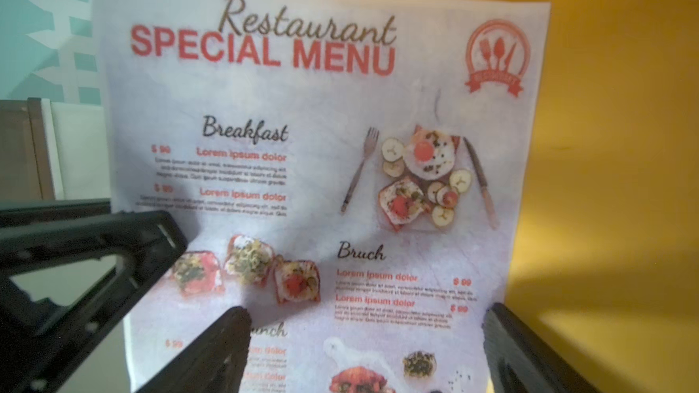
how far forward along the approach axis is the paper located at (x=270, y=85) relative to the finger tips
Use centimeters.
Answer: Estimated 2.9 centimeters.
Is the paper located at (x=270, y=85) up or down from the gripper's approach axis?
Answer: Move the gripper up.
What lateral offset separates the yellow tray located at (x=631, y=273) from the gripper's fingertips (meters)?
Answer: About 0.075 meters right, I think.
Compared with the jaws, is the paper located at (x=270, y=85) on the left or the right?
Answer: Left, I think.
